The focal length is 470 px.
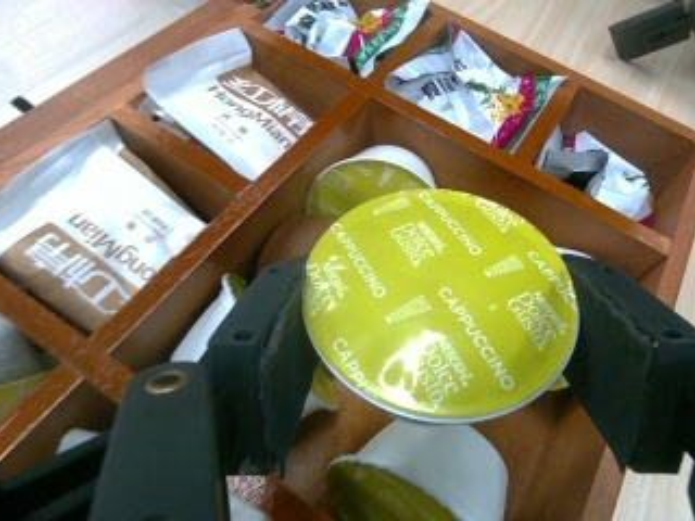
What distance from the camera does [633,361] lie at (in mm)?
68

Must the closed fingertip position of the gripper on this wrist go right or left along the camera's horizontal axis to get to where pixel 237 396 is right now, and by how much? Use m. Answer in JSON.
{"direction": "left", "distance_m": 0.036}

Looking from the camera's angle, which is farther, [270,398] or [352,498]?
[352,498]

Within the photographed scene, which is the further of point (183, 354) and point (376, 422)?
point (376, 422)

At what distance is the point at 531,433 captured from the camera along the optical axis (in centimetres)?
16.4

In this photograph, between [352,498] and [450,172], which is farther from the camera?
[450,172]

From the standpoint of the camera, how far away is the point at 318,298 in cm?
9.2

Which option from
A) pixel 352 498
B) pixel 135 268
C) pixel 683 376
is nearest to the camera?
pixel 683 376

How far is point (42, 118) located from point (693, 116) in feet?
1.05

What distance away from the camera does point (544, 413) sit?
16.7cm

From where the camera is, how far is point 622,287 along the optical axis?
80 mm

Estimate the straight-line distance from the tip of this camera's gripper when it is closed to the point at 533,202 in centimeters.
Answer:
7.6

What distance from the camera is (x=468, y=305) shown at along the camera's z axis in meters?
0.09

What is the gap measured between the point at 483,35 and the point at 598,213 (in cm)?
9.7

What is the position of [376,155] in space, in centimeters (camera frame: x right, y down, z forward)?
(1.1, -3.9, 17.4)

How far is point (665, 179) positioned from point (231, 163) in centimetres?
17.7

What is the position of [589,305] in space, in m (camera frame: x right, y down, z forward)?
(0.044, 0.008, 0.082)

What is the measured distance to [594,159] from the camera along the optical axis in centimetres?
16.3

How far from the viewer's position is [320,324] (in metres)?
0.09

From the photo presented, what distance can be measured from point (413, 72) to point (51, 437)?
165 mm

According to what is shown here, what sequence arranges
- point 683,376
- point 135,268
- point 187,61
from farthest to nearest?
point 187,61
point 135,268
point 683,376

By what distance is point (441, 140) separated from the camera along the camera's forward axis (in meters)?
0.17

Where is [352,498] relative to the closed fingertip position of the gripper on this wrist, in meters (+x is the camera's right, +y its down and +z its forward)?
(-0.019, 0.058, 0.018)

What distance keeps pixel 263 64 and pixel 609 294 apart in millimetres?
164

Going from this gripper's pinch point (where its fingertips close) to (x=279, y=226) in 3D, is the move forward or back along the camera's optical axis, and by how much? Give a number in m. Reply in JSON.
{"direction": "forward", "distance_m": 0.048}

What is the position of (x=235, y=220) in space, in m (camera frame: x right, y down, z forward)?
(-0.033, -0.012, 0.144)
